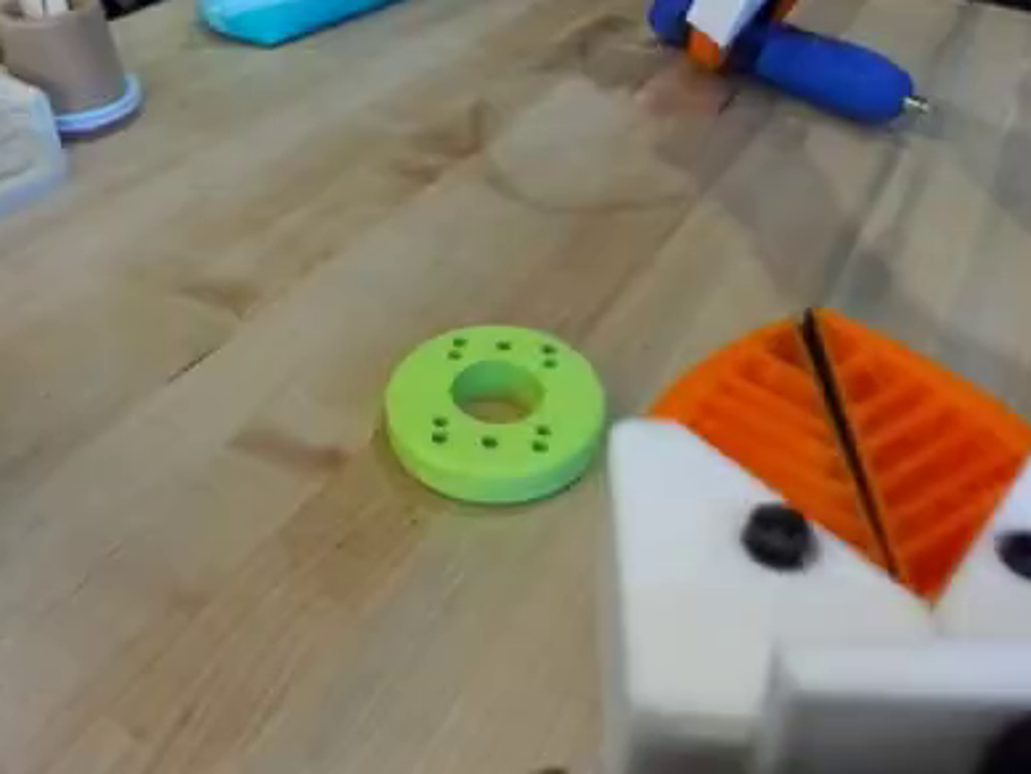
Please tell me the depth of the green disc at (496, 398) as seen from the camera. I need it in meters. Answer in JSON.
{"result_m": 0.407}
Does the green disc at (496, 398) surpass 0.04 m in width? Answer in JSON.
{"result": true}
